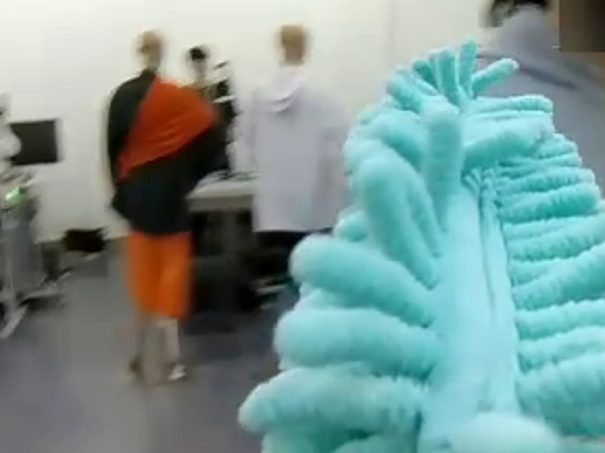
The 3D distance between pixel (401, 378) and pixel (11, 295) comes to 463 centimeters.
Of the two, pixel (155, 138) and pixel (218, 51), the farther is pixel (218, 51).
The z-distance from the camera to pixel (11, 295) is 434 centimeters.
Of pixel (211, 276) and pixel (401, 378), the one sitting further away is pixel (211, 276).
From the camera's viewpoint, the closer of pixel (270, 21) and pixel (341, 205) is pixel (341, 205).
